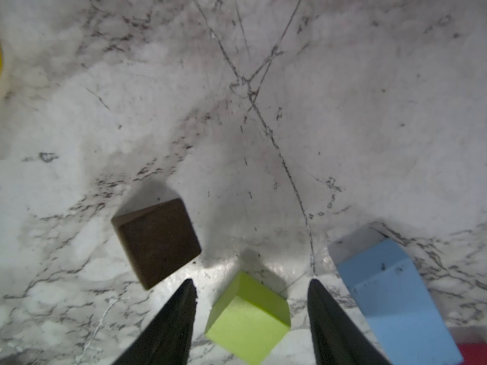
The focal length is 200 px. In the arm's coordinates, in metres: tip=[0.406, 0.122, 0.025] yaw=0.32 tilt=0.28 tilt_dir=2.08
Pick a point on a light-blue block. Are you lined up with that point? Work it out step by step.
Light-blue block: pixel (380, 275)
Going straight down, the gripper lands at: (250, 292)
Gap right in the picture ≈ 0.056 m
Gap up in the picture ≈ 0.012 m
Picture right, in the arm's axes = (cos(yaw), sin(yaw)) = (cos(0.32), sin(0.32)) = (0.949, 0.315)
Picture up, in the arm's axes = (-sin(yaw), cos(yaw)) = (-0.315, 0.949)
Move = gap right * picture right + gap up * picture up = 0.056 * (0.949, 0.315) + 0.012 * (-0.315, 0.949) = (0.049, 0.029) m
Target = tip + move = (0.406, 0.122) + (0.049, 0.029) = (0.455, 0.151) m
Length of the move = sqrt(0.049^2 + 0.029^2) = 0.057 m
Lined up (within 0.02 m)? 0.057 >= 0.02, so no
